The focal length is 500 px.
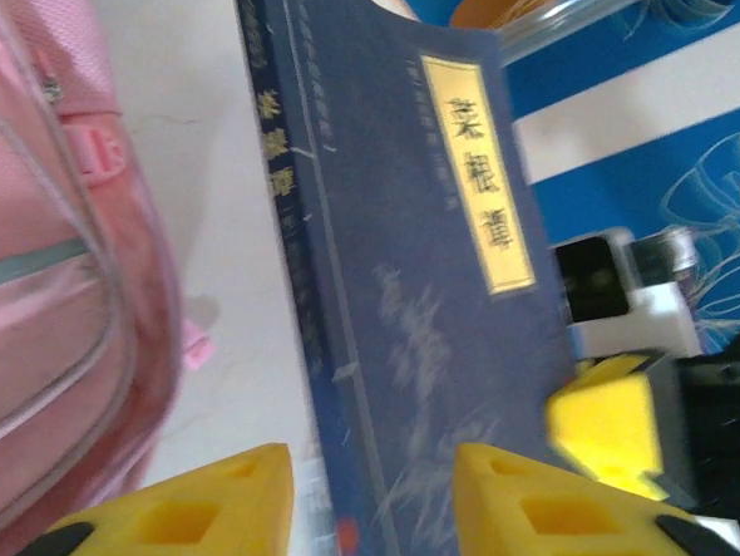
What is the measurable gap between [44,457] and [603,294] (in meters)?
0.25

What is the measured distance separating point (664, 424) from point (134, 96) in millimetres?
406

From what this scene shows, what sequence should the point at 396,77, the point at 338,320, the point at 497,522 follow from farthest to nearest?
the point at 396,77, the point at 338,320, the point at 497,522

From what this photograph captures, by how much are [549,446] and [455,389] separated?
0.05 metres

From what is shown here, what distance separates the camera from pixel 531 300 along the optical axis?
0.18 m

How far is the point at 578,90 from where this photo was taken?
2.449 ft

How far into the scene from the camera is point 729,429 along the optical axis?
0.19m

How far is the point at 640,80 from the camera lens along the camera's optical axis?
705mm

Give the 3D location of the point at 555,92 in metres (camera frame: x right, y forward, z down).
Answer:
(0.286, 0.764, -0.287)

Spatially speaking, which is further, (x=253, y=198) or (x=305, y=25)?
(x=253, y=198)

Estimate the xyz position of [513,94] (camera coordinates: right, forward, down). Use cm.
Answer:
(23.1, 79.7, -29.4)

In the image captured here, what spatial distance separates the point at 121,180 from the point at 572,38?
72.9 cm

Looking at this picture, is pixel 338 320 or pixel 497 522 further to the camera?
pixel 338 320

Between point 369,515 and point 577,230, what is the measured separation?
2.286ft

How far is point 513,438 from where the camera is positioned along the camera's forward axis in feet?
0.51

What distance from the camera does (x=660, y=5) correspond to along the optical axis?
70.3 cm

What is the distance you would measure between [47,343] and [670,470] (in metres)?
0.24

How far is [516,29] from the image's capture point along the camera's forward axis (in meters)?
0.78

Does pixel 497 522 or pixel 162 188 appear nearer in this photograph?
pixel 497 522

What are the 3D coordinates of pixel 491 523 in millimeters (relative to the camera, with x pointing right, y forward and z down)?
(17, 68, 35)

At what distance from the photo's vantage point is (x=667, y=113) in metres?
0.68

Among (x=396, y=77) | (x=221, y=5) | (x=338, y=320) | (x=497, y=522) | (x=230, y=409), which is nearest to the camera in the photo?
(x=497, y=522)

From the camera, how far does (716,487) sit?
0.19 metres
